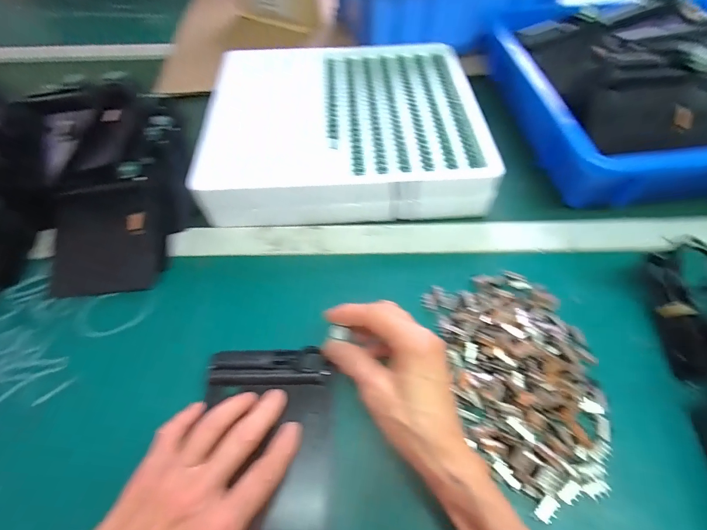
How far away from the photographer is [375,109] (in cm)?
44.6

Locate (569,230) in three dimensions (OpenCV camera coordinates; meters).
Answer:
(0.242, -0.039, 0.397)

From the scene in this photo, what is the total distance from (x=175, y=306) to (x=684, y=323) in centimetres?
46.8

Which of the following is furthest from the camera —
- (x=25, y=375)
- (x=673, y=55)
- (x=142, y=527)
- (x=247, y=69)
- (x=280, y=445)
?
(x=247, y=69)

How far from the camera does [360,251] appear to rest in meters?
0.381

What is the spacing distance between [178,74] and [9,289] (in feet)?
1.392

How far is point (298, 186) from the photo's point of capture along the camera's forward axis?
1.195 ft

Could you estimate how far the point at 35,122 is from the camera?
1.226 feet

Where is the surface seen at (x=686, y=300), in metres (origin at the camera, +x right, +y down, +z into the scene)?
(0.280, 0.030, 0.298)

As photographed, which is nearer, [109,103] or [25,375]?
[25,375]

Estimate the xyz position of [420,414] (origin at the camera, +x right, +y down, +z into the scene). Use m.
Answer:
(0.042, 0.094, 0.221)

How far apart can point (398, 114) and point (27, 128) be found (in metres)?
0.403

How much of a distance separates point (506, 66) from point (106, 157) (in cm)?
50.3

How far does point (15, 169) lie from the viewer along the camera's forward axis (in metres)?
0.362

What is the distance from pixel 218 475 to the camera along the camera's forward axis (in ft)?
0.743

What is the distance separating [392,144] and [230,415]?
316 millimetres

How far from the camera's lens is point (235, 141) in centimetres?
39.5

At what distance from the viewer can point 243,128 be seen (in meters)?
0.406

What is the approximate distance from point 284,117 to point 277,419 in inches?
13.30

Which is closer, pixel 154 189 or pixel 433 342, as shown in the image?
pixel 433 342

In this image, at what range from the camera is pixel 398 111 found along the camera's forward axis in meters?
0.443

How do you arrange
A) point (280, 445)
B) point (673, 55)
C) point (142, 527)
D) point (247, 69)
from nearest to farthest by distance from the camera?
point (142, 527)
point (280, 445)
point (673, 55)
point (247, 69)

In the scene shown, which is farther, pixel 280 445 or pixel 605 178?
pixel 605 178
